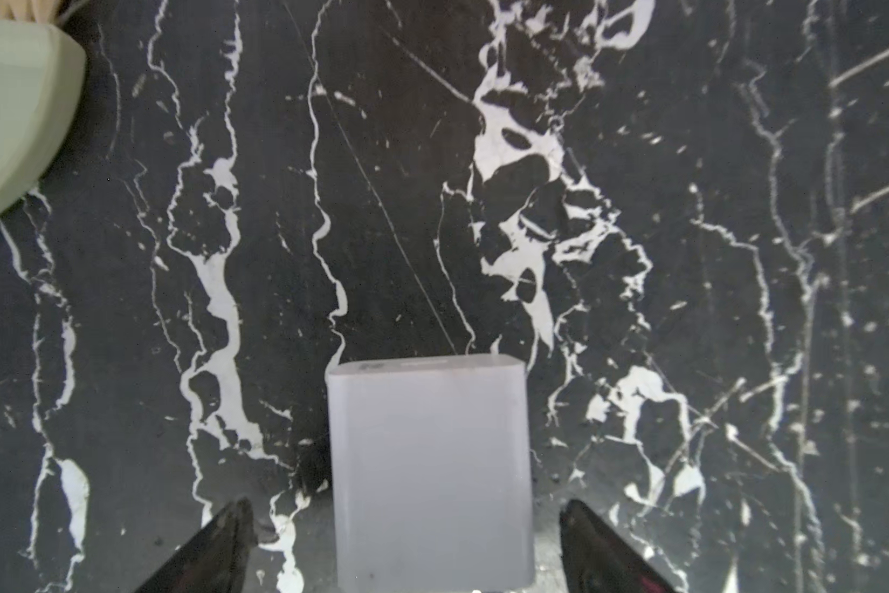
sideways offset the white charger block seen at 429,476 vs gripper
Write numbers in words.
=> Right by five millimetres
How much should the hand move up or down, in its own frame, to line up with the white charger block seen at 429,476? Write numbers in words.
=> Up by sixteen millimetres
